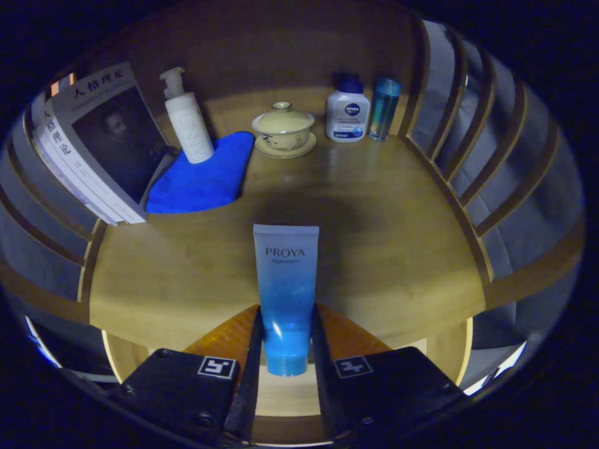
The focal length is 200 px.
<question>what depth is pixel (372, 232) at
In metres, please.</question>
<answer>Approx. 0.201 m</answer>
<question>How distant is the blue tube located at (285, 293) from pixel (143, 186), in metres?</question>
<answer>Approx. 0.256 m</answer>
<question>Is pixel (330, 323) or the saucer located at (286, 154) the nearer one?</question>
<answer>Pixel (330, 323)</answer>
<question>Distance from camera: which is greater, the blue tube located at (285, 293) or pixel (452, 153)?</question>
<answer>Pixel (452, 153)</answer>
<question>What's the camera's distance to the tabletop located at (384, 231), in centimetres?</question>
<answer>Approx. 20.2 cm</answer>
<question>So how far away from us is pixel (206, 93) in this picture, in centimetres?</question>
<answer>Approx. 20.1 cm</answer>
